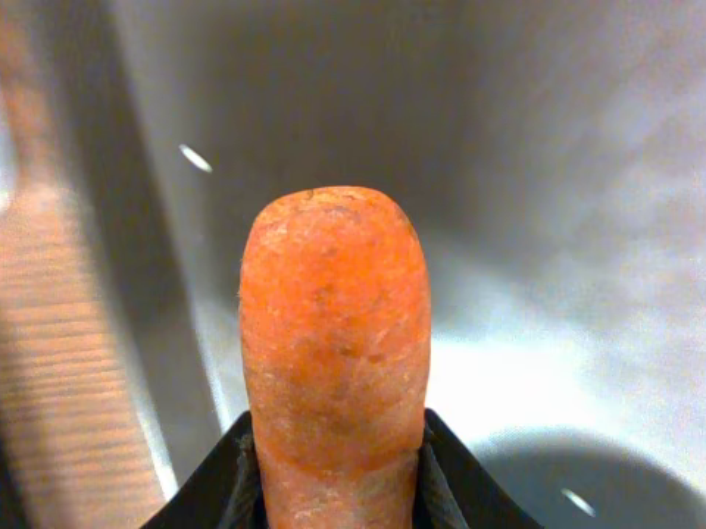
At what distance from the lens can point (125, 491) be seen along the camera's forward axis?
0.456 feet

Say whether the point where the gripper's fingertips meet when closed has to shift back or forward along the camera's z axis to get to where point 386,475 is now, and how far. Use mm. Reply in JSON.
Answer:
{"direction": "back", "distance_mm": 22}

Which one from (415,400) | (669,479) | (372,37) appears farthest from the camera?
(669,479)

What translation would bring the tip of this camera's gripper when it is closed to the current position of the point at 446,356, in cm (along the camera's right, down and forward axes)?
(2.7, -1.0, 2.8)

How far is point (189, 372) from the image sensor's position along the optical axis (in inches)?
5.01

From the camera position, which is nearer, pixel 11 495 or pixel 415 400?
pixel 415 400

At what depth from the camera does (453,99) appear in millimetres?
109

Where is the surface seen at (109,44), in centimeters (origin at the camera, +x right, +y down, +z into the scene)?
(-5.7, -5.2, 11.0)

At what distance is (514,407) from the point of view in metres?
0.12

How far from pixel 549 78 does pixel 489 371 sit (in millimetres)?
71

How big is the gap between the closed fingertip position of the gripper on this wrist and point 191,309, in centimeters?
5.3

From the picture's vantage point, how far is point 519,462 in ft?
0.42

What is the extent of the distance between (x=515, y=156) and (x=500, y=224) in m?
0.02

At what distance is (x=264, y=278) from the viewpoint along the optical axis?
0.07 m

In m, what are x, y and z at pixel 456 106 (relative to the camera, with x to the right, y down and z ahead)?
(0.023, -0.036, 0.109)

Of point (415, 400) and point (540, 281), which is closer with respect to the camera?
point (415, 400)

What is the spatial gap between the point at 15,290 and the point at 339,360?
0.11 metres

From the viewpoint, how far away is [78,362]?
5.13 inches

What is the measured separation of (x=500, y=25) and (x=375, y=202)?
6.1 centimetres

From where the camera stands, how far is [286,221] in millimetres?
69

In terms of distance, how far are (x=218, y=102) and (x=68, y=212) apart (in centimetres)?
4.9

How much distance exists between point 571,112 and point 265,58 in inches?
2.77

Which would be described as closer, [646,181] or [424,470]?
[424,470]

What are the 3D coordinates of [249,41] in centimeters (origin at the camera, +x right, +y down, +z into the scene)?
(-2.4, -5.1, 10.8)

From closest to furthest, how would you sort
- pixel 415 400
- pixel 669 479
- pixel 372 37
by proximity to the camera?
pixel 415 400 → pixel 372 37 → pixel 669 479

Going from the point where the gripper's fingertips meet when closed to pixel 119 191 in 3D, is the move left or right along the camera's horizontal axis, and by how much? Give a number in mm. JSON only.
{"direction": "left", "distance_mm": 54}

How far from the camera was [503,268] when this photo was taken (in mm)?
117
